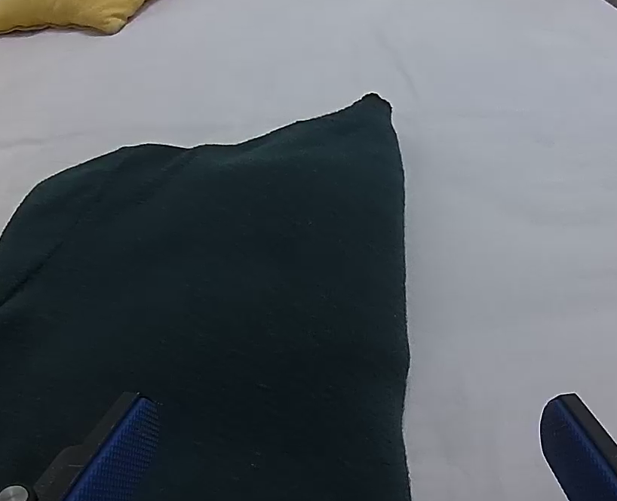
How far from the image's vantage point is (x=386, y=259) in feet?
0.767

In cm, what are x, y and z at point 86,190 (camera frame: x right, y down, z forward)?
(-14.5, -4.0, 27.8)

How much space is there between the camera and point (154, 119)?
0.386 m

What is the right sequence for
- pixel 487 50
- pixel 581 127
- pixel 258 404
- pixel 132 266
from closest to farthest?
pixel 258 404, pixel 132 266, pixel 581 127, pixel 487 50

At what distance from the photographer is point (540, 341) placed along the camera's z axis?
0.709ft

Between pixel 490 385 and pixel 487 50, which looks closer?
pixel 490 385

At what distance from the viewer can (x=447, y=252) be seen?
0.861 ft

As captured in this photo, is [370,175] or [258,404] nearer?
[258,404]

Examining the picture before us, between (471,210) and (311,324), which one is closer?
(311,324)

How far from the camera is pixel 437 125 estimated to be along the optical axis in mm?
356

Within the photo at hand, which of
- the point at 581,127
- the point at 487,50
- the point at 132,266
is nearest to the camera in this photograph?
the point at 132,266

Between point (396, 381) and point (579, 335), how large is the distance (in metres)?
0.110

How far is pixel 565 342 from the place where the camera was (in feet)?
0.703

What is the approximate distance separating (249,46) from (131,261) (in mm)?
338

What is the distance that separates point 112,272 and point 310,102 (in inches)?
9.11

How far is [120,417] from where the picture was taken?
0.310 feet

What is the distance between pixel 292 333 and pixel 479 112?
274 millimetres

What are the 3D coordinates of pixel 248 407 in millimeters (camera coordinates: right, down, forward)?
(-25, 63, 180)

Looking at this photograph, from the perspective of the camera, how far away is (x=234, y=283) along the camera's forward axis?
8.72 inches

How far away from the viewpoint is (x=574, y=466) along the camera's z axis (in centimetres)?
8.5

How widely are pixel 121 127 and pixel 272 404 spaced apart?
306 mm

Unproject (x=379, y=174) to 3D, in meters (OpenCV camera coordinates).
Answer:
(0.042, -0.046, 0.276)

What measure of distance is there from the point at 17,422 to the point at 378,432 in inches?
6.51
